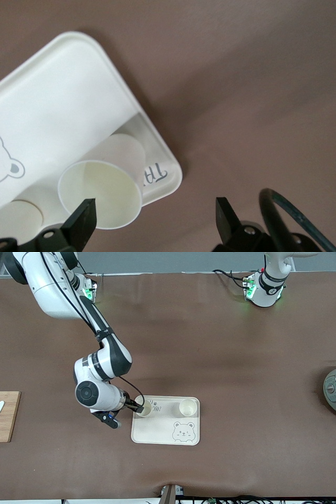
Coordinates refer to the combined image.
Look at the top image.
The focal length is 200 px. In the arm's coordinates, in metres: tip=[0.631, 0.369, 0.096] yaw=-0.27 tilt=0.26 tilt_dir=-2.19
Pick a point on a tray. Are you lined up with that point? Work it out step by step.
Tray: pixel (58, 110)
Spot straight below the gripper: (165, 150)
Offset right in the picture ≈ -0.127 m
Offset up in the picture ≈ 0.049 m
Picture right, in the arm's axes = (cos(yaw), sin(yaw)) = (cos(-0.27), sin(-0.27)) = (0.964, -0.267)
Picture up, in the arm's axes = (-sin(yaw), cos(yaw)) = (0.267, 0.964)
Move = offset right · picture right + offset up · picture up = -0.127 · (0.964, -0.267) + 0.049 · (0.267, 0.964) = (-0.109, 0.081) m
Target = tip + move = (0.631, 0.369) + (-0.109, 0.081) = (0.522, 0.450) m
Length of the move = √((-0.109)² + 0.081²) = 0.136 m
Lined up (within 0.02 m)? 0.136 ≥ 0.02, so no
